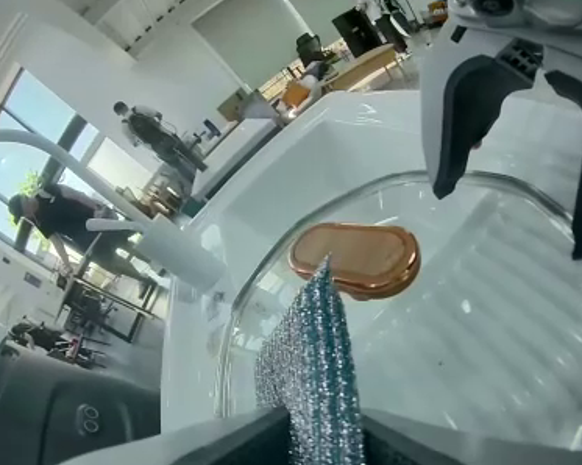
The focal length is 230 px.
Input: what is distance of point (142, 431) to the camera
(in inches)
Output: 9.4 inches, roughly.
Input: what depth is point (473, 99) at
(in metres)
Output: It's about 0.116 metres away.
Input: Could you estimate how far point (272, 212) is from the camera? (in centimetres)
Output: Around 51.5 centimetres.
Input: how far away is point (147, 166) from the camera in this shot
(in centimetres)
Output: About 407.4 centimetres.
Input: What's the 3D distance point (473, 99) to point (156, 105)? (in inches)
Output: Just about 198.3 inches.
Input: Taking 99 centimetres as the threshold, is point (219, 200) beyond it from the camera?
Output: nope
